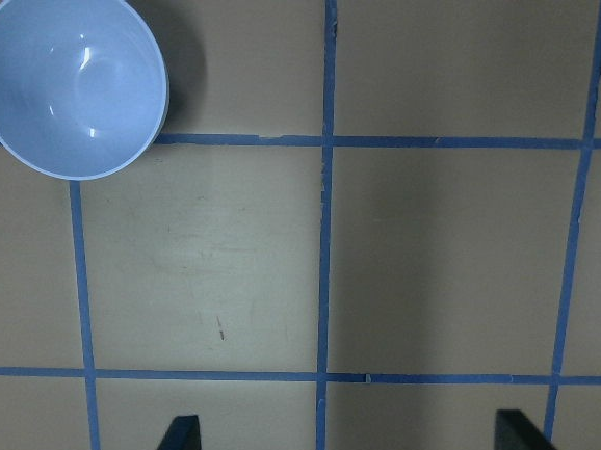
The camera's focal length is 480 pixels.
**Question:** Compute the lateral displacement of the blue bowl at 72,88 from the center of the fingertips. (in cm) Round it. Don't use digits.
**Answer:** left twenty-two centimetres

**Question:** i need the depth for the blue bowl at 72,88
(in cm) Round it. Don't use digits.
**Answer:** forty-two centimetres

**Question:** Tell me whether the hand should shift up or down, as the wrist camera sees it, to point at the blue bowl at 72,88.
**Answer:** up

